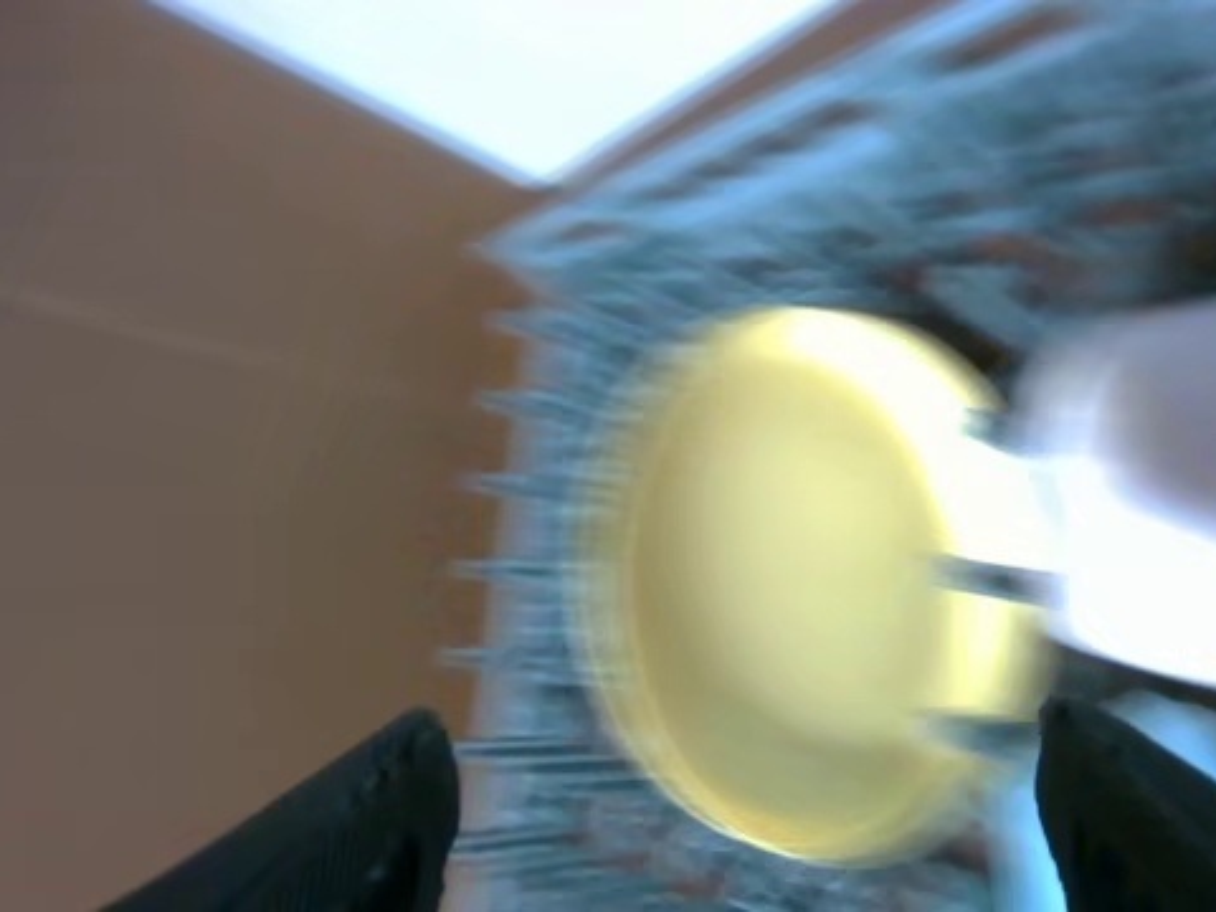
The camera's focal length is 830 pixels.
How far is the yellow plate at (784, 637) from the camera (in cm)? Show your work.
Physical size: about 19.0 cm
Edges: (797, 855), (833, 311)
Apparent size = sqrt((833 - 797)^2 + (855 - 311)^2) = 545 px
Depth = focal length * physical size / apparent size = 830 * 19.0 / 545 = 28.9 cm
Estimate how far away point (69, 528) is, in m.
0.465
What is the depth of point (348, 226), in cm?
60.9
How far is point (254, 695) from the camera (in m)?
0.525
